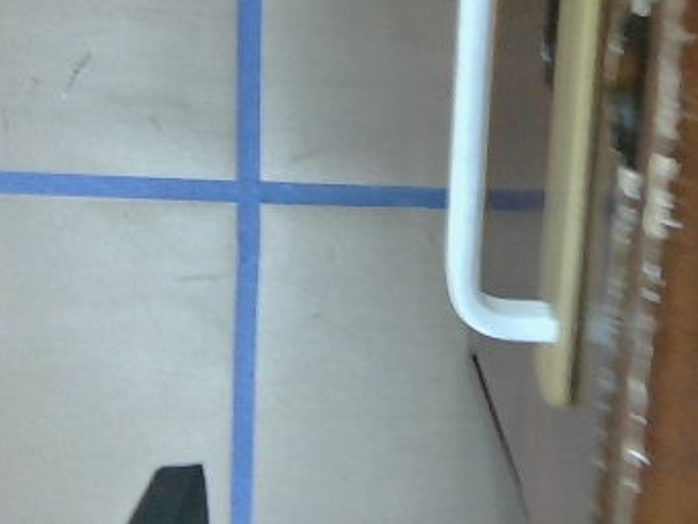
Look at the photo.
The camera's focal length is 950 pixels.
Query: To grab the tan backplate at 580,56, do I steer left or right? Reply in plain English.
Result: That's right.
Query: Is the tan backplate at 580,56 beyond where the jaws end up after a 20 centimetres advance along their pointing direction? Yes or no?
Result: No
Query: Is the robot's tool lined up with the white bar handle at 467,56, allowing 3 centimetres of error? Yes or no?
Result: No
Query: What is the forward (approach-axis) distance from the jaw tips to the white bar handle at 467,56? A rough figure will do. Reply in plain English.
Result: 11 centimetres ahead.
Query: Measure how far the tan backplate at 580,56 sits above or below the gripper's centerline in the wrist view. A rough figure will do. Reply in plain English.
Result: Jog 7 centimetres up.
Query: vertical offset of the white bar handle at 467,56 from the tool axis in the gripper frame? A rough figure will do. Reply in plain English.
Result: Move the gripper 7 centimetres up.
